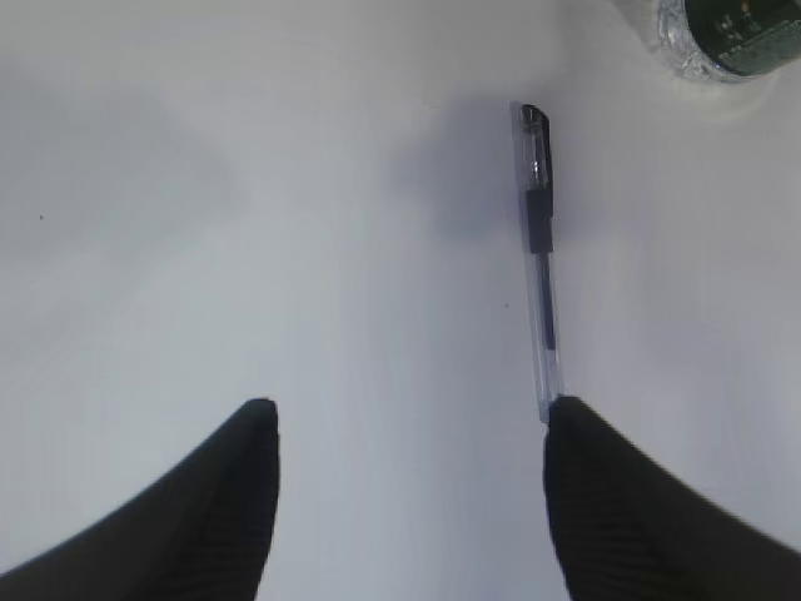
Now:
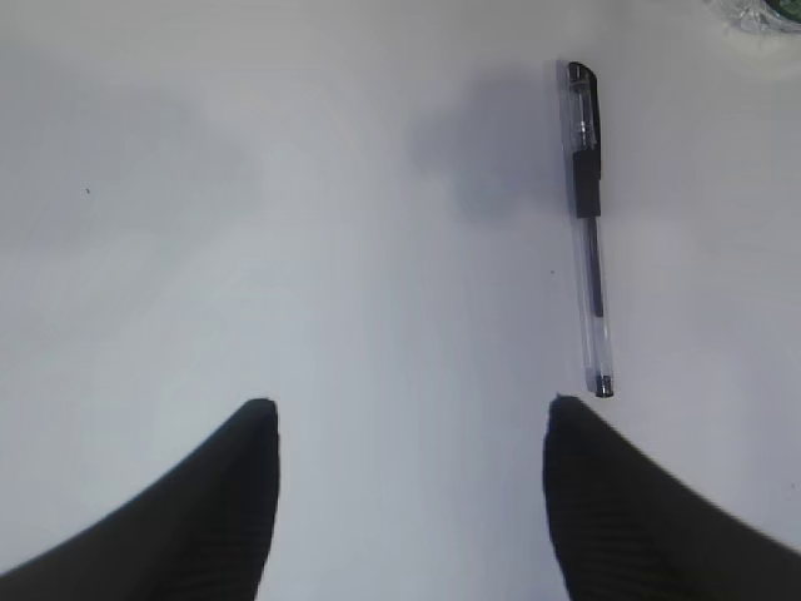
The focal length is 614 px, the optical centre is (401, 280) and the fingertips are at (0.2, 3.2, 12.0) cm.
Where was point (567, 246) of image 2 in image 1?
[522, 276]
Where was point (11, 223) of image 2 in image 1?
out of view
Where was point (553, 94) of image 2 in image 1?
[509, 132]
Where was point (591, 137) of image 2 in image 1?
[543, 176]
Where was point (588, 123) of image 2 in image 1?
[540, 163]
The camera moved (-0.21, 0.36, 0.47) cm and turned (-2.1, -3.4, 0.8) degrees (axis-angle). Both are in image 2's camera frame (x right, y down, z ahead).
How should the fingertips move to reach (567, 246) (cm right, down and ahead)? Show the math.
Same point in image 1: (522, 276)
Lens distortion: small
Without the rotation = (522, 276) rotated by (2.1, 3.4, -0.8) degrees = (560, 251)
Disparity in x = 560 - 567 = -7 px, too small to triangulate
Depth ≈ 28.3 cm
Right of the camera = (x - centre x) * depth / focal length = (567 - 401) * 28.3 / 614 = 7.7 cm
Down from the camera = (y - centre y) * depth / focal length = (246 - 280) * 28.3 / 614 = -1.6 cm
Offset = (right, down, depth) - fingertips = (7.7, -1.6, 28.3) - (0.2, 3.2, 12.0) = (7.5, -4.8, 16.3) cm
Is that point where the fingertips would close? no
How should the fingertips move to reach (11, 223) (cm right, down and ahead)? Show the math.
Same point in image 1: out of view, so can't triangulate
Depth ≈ 26.7 cm
Right of the camera ≈ -16.7 cm
Down from the camera ≈ -2.4 cm
Offset = (right, down, depth) - fingertips = (-16.7, -2.4, 26.7) - (0.2, 3.2, 12.0) = (-16.9, -5.6, 14.7) cm
Is that point where the fingertips would close? no
